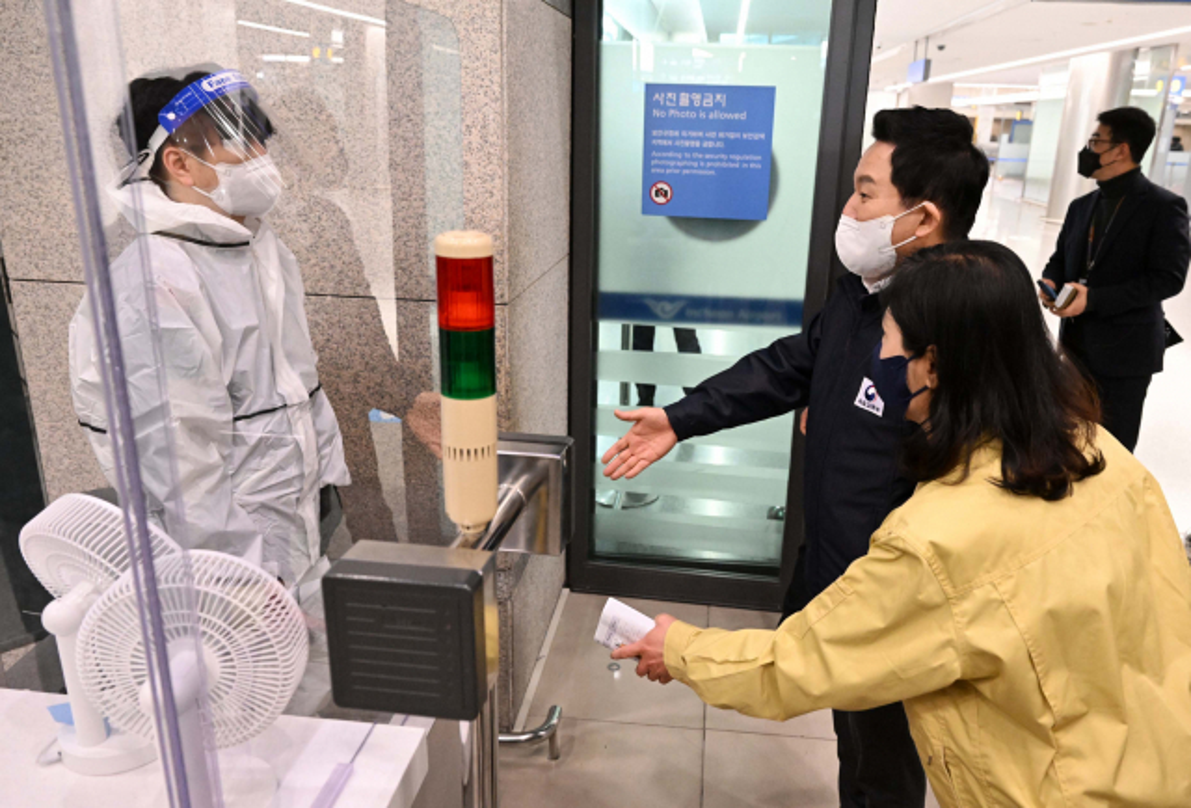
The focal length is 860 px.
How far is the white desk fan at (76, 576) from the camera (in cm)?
73.6
